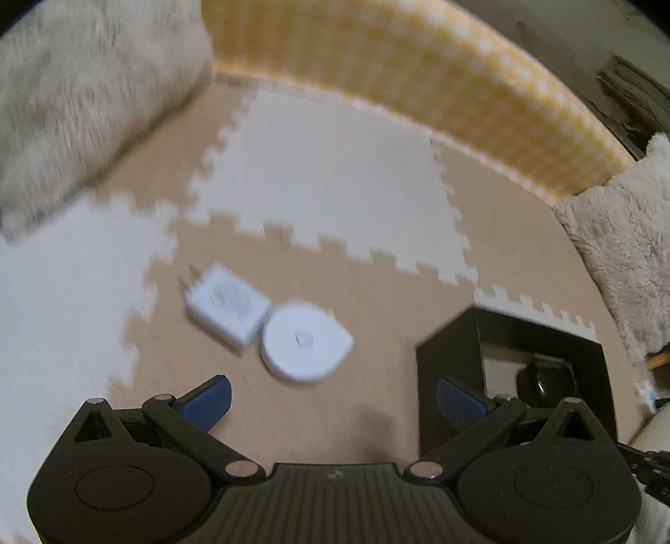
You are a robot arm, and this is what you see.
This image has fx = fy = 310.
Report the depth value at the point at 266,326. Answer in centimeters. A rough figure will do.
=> 19
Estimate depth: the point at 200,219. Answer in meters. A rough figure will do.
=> 0.23
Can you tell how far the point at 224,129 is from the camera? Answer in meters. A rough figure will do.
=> 0.30
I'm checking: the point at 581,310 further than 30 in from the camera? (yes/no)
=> no
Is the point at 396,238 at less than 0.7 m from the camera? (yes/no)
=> yes
